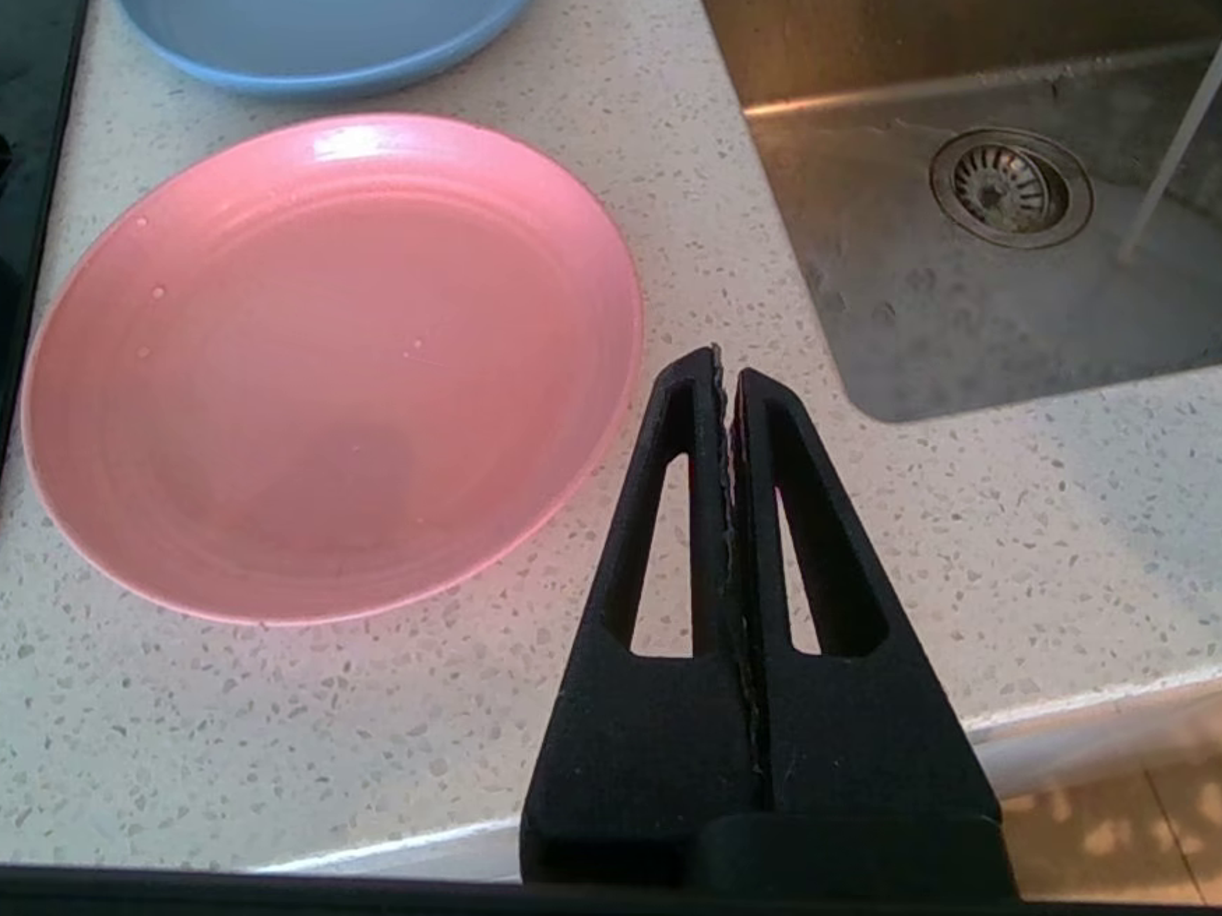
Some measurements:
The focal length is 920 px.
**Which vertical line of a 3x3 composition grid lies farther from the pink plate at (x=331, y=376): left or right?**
right

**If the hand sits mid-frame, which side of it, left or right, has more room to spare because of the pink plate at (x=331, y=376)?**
right

